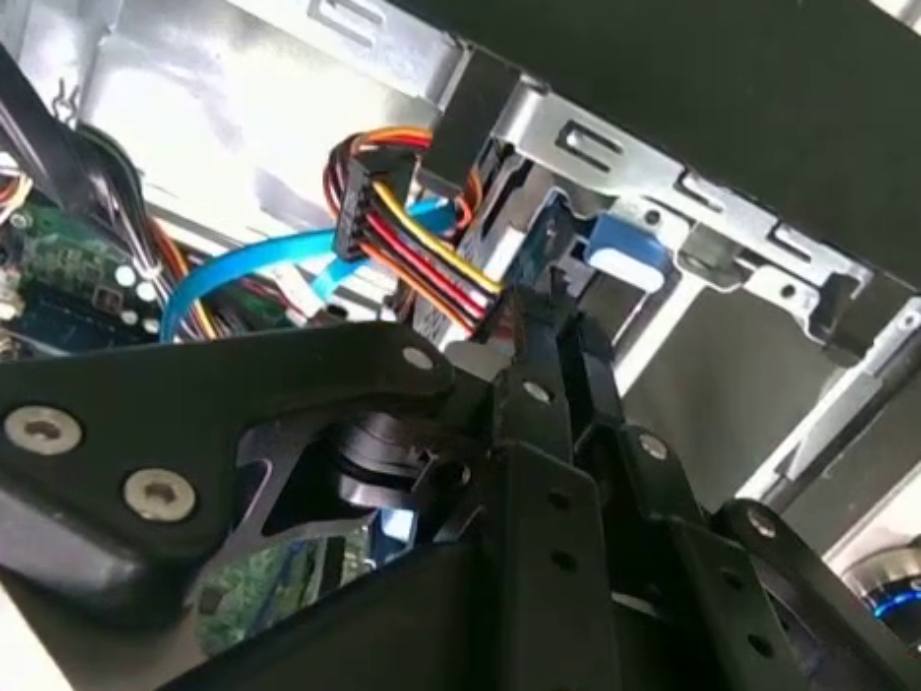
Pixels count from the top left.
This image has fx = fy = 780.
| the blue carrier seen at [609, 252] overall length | 0.018 m |
